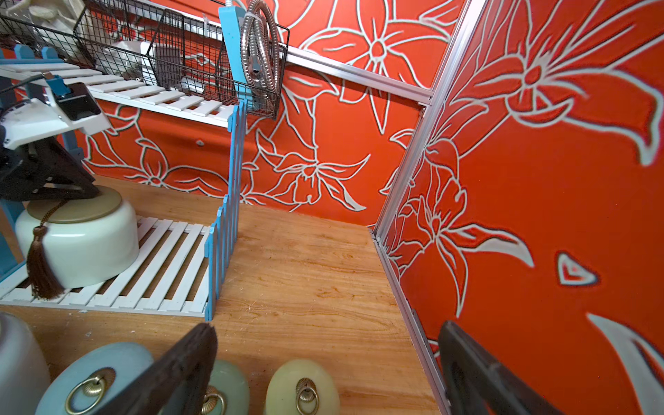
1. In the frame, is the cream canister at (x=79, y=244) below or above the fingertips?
above
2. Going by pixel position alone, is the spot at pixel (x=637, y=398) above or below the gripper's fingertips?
below
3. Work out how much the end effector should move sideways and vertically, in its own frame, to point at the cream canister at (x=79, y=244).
34.8 centimetres to the left, then 10.8 centimetres down
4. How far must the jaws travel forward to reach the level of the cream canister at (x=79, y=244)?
~20.1 centimetres
